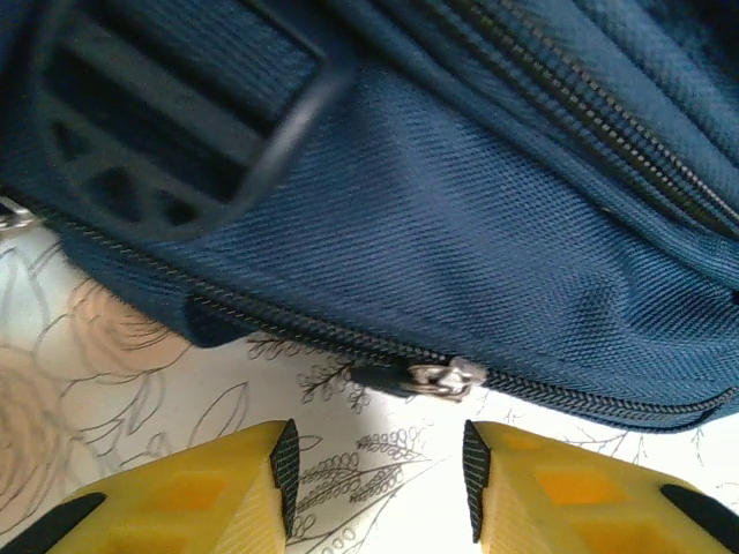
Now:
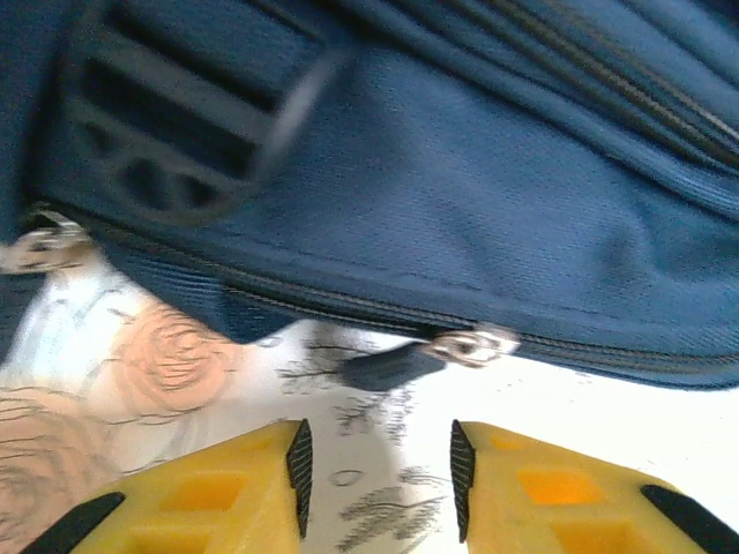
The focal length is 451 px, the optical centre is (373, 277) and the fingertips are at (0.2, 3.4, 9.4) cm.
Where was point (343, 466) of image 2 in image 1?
[304, 432]
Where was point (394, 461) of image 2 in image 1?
[353, 429]
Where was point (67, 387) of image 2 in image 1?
[15, 340]
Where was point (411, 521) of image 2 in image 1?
[365, 485]
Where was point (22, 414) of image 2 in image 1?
out of view
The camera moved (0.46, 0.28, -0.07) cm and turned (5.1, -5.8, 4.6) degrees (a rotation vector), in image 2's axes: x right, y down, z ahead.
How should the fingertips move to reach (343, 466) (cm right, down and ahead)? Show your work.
In image 1: (304, 432)
Lens distortion: small
Corrected for the turn = (304, 432) rotated by (-5.1, 5.8, -4.6) degrees = (363, 480)
Parallax in x = 363 - 343 = 20 px
Pixels from centre = 363 - 373 = -10 px
Depth = (focal length * move right - pixels from centre * move ahead) / parallax = (451 * 0.46 - (-10) * (-0.07)) / 20 = (207.46 - 0.7) / 20 = 206.76 / 20 = 10.3 cm
Right of the camera = (x - centre x) * depth / focal length = (343 - 373) * 10.3 / 451 = -0.7 cm
Down from the camera = (y - centre y) * depth / focal length = (466 - 277) * 10.3 / 451 = 4.3 cm
Offset = (right, down, depth) - fingertips = (-0.7, 4.3, 10.3) - (0.2, 3.4, 9.4) = (-0.9, 0.9, 0.9) cm
Between the fingers? maybe
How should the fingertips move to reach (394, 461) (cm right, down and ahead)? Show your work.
In image 1: (353, 429)
Lens distortion: small
Corrected for the turn = (353, 429) rotated by (-5.1, 5.8, -4.6) degrees = (413, 475)
Parallax in x = 413 - 394 = 19 px
Pixels from centre = 413 - 373 = 40 px
Depth = (focal length * move right - pixels from centre * move ahead) / parallax = (451 * 0.46 - 40 * (-0.07)) / 19 = (207.46 - (-2.8)) / 19 = 210.26 / 19 = 11.1 cm
Right of the camera = (x - centre x) * depth / focal length = (394 - 373) * 11.1 / 451 = 0.5 cm
Down from the camera = (y - centre y) * depth / focal length = (461 - 277) * 11.1 / 451 = 4.5 cm
Offset = (right, down, depth) - fingertips = (0.5, 4.5, 11.1) - (0.2, 3.4, 9.4) = (0.3, 1.1, 1.7) cm
Between the fingers? maybe
